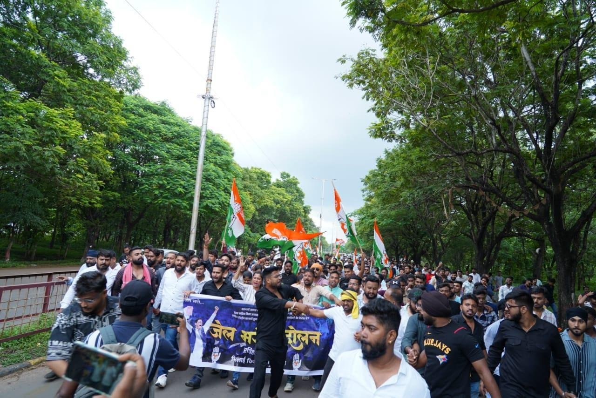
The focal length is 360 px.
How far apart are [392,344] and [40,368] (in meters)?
6.00

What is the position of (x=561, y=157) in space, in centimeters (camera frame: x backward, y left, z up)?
(-1127, -817, 130)

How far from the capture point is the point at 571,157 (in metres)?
11.3

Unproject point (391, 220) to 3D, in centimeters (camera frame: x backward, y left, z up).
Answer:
(-2531, -649, -149)

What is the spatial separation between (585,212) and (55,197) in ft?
74.3

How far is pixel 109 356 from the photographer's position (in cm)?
136

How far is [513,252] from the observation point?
115 feet

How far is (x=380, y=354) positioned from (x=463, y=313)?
9.31 ft

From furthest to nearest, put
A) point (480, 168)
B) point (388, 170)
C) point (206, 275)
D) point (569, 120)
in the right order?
point (388, 170) > point (480, 168) > point (569, 120) > point (206, 275)

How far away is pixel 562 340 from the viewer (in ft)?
13.1

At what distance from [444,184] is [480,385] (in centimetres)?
1057

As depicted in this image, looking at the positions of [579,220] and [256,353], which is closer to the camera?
[256,353]

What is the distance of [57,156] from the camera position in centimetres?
1438

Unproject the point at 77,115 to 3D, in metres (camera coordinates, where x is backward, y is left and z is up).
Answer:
(-16.22, 9.83, 3.74)

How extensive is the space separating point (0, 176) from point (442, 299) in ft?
62.8

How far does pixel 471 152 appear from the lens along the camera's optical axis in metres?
10.1

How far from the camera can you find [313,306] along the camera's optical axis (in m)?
5.73

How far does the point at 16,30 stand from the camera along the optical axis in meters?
14.3

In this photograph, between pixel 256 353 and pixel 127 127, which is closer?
pixel 256 353

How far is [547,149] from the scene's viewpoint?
9.26 m

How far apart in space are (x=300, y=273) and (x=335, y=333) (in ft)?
15.2

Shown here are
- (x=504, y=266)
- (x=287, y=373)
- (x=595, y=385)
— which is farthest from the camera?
(x=504, y=266)

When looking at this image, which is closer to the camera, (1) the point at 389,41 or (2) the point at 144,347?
(2) the point at 144,347
